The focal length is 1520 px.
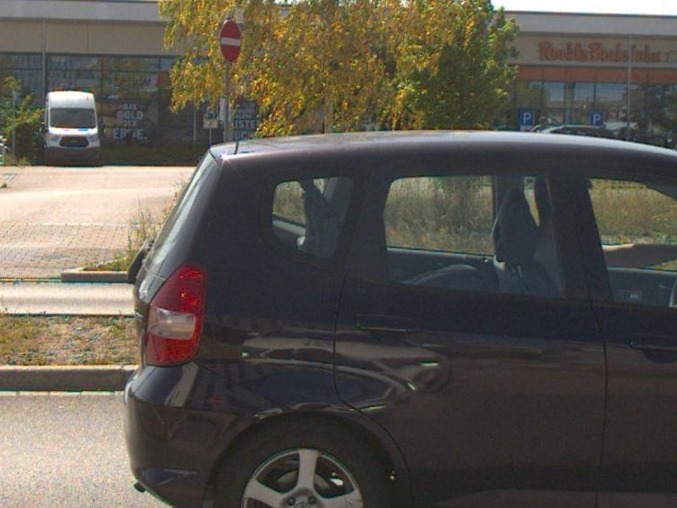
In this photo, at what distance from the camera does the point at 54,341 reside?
5.07 m

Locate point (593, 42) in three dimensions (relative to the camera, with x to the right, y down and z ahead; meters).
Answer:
(11.91, -9.42, 71.49)

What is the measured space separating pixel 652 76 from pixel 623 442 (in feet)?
226

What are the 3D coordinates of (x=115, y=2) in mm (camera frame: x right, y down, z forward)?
(-9352, -10036, 62996)

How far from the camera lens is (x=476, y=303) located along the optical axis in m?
6.11

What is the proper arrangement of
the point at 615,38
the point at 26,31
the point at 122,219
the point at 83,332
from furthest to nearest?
the point at 615,38, the point at 26,31, the point at 122,219, the point at 83,332

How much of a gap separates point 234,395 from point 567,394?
1.11 metres

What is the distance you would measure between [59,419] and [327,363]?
89 cm

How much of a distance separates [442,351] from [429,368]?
0.07 meters

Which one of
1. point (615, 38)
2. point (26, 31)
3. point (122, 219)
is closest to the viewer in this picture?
point (122, 219)

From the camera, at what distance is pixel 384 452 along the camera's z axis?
512 centimetres

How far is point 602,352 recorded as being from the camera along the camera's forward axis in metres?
5.14

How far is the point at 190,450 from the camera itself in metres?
5.14

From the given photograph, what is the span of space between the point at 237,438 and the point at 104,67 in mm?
63954

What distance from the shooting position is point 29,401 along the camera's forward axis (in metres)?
5.10

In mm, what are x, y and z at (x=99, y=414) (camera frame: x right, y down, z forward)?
(-796, 507, 5060)

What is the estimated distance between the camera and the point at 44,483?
5216mm

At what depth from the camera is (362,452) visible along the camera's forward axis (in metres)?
5.09

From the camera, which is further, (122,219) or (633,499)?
(122,219)

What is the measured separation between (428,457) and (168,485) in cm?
88

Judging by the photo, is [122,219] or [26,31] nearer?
[122,219]

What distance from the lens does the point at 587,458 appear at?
5.21 meters

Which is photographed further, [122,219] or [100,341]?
[122,219]
